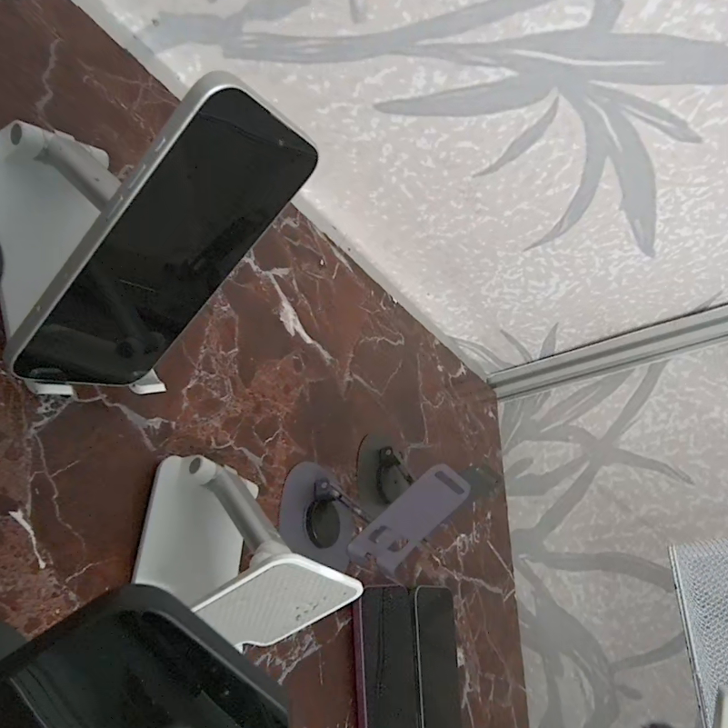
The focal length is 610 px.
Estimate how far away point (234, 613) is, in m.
0.28
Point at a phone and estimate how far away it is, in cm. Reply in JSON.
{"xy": [229, 165], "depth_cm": 24.1}
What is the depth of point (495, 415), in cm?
84.4
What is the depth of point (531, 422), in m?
0.89
